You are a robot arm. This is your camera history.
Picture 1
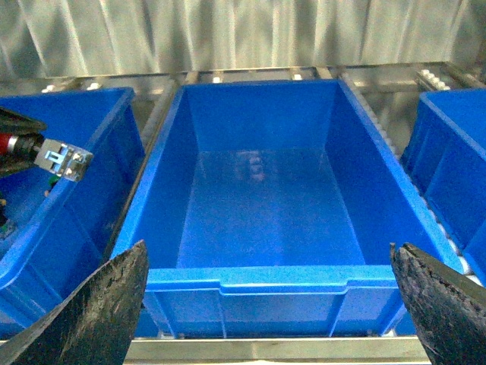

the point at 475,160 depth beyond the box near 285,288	6.0 inches
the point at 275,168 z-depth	28.4 inches
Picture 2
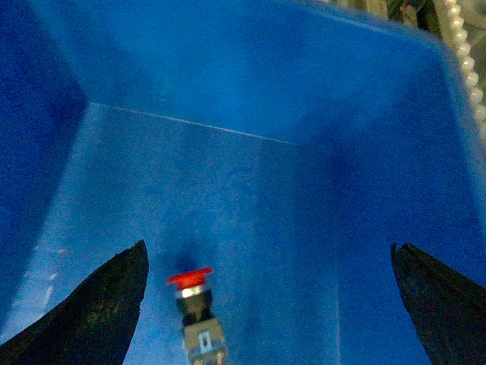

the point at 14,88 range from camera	9.1 inches
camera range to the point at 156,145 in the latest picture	12.7 inches
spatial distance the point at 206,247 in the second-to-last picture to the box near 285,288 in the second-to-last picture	10.5 inches
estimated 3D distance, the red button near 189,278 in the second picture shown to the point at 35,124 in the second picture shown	7.6 inches
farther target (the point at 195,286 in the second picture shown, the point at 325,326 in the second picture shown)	The point at 325,326 in the second picture shown
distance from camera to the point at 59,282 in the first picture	15.8 inches
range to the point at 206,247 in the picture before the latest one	21.3 inches
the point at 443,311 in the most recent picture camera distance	3.1 inches
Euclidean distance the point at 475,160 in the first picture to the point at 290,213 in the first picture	12.2 inches
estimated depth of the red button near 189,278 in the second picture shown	9.6 inches
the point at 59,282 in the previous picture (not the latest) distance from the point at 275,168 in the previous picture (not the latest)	19.1 inches
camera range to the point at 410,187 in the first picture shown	15.0 inches
